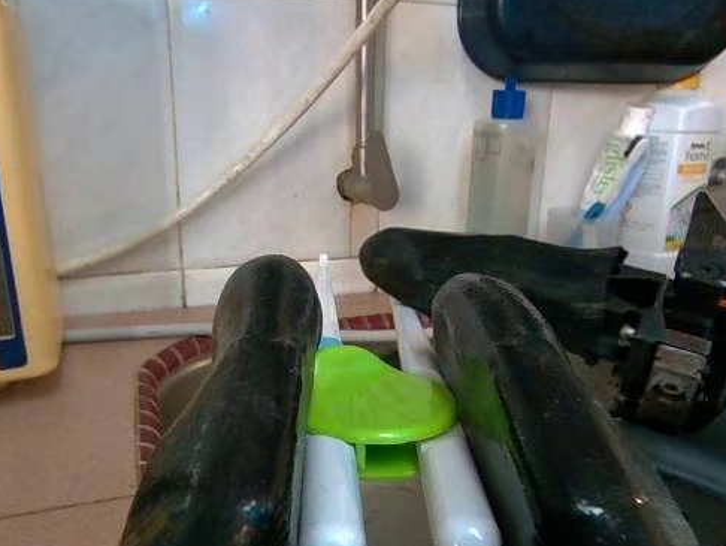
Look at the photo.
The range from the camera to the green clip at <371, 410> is 3.5 in.
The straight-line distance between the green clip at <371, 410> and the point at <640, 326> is 3.0 in.
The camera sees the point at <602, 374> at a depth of 5.7 in.
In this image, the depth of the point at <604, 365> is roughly 5.7 in.
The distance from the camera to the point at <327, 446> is 3.2 in.
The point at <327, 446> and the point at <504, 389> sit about 1.0 in from each other.
